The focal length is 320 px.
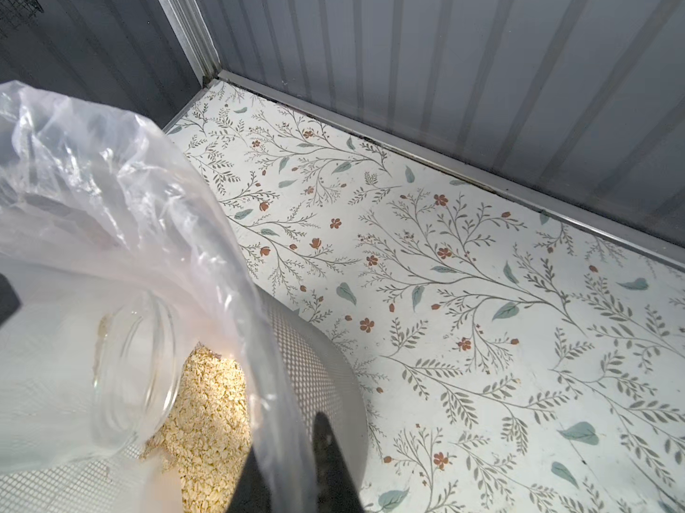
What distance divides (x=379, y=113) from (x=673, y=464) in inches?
19.00

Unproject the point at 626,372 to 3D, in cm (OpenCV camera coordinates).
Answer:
(27.9, 10.8, 36.3)

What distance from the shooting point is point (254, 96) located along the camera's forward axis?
596 mm

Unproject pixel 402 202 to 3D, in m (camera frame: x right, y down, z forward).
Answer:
(0.081, -0.073, 0.468)

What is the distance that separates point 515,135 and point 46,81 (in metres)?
0.68

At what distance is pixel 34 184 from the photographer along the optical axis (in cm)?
12.4

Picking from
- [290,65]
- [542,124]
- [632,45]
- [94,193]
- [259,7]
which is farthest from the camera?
[290,65]

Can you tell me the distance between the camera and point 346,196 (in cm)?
48.1

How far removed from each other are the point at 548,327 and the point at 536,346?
0.03m

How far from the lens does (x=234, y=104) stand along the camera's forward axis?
1.939 ft

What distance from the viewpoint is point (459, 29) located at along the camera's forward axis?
1.156ft

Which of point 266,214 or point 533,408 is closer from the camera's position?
point 533,408

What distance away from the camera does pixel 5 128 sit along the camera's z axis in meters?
0.12

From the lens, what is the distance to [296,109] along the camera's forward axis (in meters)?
0.57

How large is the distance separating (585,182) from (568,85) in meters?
0.12

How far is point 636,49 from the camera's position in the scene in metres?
0.30

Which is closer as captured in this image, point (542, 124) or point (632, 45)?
point (632, 45)

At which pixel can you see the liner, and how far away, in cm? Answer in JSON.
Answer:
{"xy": [81, 193], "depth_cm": 12.3}
